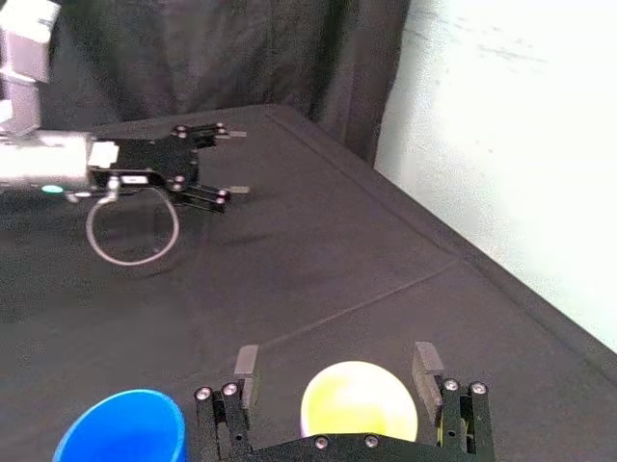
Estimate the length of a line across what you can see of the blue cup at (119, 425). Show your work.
Real size ≈ 6.1 cm
Edges: (71, 425), (184, 425)
Size in the image = 184 - 71 = 113 px
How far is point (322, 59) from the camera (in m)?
0.81
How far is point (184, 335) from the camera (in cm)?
35.7
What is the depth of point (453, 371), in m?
0.34
